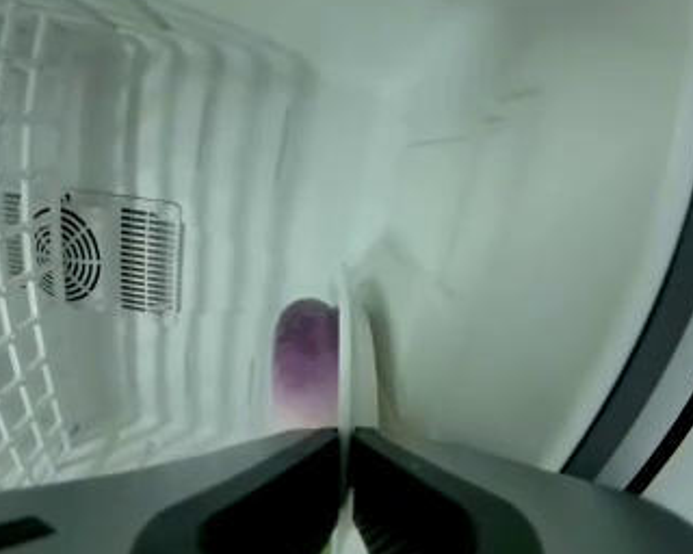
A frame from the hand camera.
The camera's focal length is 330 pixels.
Looking at this photo, is the spot at (57, 189) or the spot at (544, 375) farther from where the picture was taken? Use a full sentence. -> Comparing the spot at (544, 375) and the spot at (57, 189), the more distant object is the spot at (57, 189).
Which is nearer in depth, the spot at (323, 104) or the spot at (163, 373)? Use a full sentence. -> Depth-wise, of the spot at (323, 104) and the spot at (163, 373), the nearer is the spot at (323, 104).
What's the 3D distance the spot at (57, 189) to the spot at (349, 198) (cm)? Use a full sentence. -> The estimated distance from the spot at (349, 198) to the spot at (57, 189) is 23 cm.
